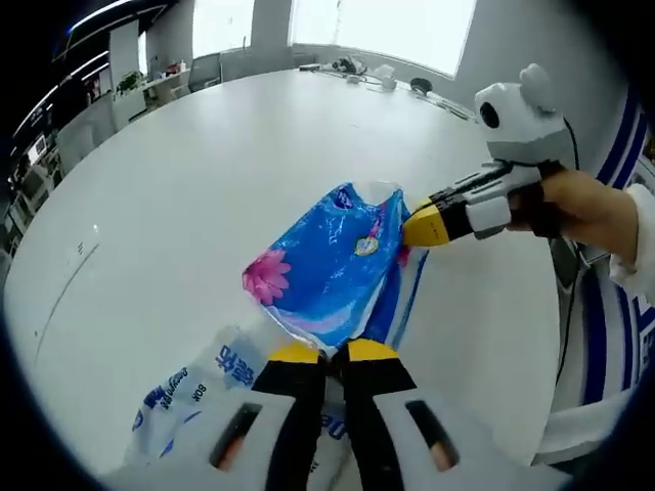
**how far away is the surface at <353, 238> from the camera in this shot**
Approx. 15.6 cm.

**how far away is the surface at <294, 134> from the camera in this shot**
Approx. 31.8 cm.

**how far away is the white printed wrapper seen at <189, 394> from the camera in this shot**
Approx. 8.9 cm.

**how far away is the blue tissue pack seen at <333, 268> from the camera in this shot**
Approx. 13.6 cm.

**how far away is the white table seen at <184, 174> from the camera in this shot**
Approx. 23.2 cm.

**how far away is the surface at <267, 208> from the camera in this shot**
Approx. 20.9 cm.

